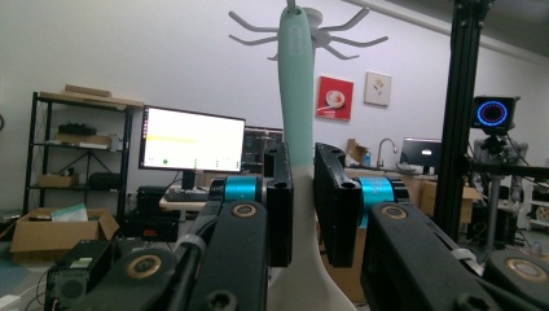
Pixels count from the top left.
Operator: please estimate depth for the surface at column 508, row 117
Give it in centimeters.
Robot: 100.8 centimeters
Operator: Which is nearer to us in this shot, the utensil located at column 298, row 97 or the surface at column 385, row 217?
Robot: The surface at column 385, row 217
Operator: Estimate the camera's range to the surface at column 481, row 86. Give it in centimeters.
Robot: 400.6 centimeters
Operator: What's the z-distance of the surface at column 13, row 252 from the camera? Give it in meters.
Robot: 1.928 meters
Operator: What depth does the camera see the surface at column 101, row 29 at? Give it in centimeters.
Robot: 266.6 centimeters
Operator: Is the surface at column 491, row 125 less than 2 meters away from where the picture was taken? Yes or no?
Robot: Yes
